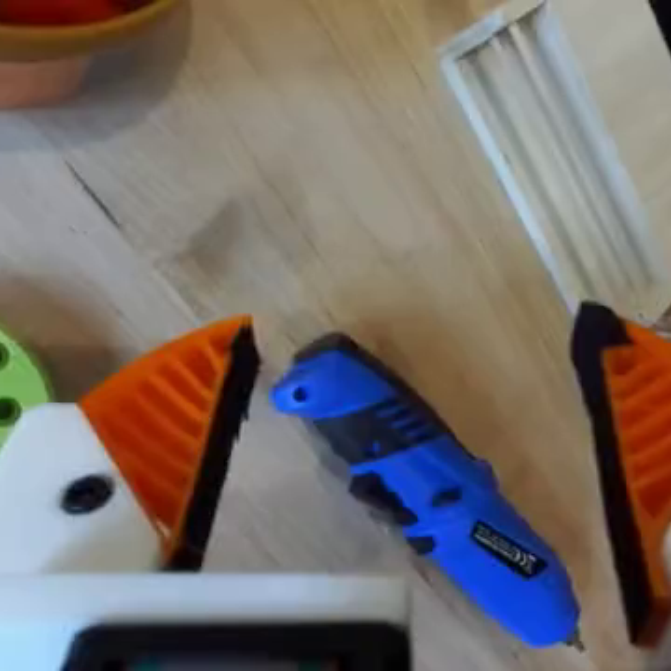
[request] Judging by the image, how wide do you think the blue screwdriver is?
[reply] 5.0 centimetres
[request] The white slotted tray and the blue screwdriver: which one is nearer to the camera?
[reply] The blue screwdriver
[request] Could you work out the distance between the white slotted tray at (556, 150) and the blue screwdriver at (425, 492)?
[reply] 20.1 centimetres
